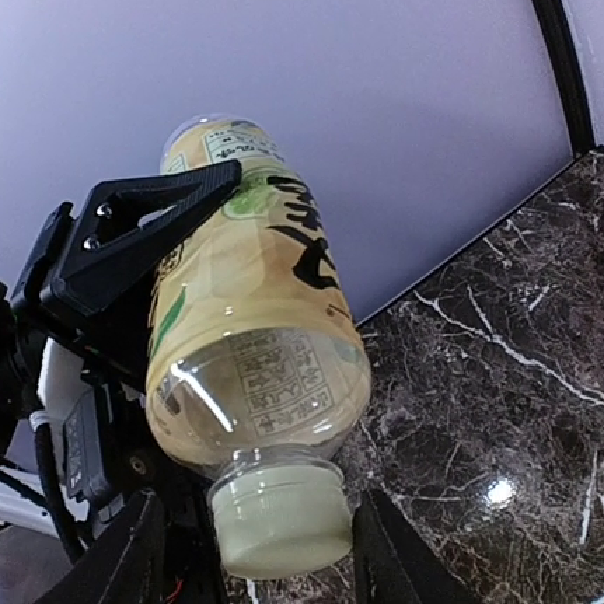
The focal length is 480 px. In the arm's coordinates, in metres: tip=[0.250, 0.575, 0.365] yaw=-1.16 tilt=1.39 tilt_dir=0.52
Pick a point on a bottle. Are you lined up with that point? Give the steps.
Bottle: at (261, 376)
Spot straight below the gripper: (260, 512)
Gap right in the image ≈ 0.002 m
Gap up in the image ≈ 0.035 m
Image right, in the arm's axes = (cos(yaw), sin(yaw)) = (cos(-1.16), sin(-1.16)) = (0.399, -0.917)
Image up, in the arm's axes = (-sin(yaw), cos(yaw)) = (0.917, 0.399)
Move = gap right × image right + gap up × image up = 0.002 × (0.399, -0.917) + 0.035 × (0.917, 0.399) = (0.033, 0.012) m
Target = tip + move = (0.250, 0.575) + (0.033, 0.012) = (0.283, 0.587) m
Length of the move = √(0.033² + 0.012²) = 0.035 m
Lined up (within 0.02 m)? 0.035 ≥ 0.02, so no
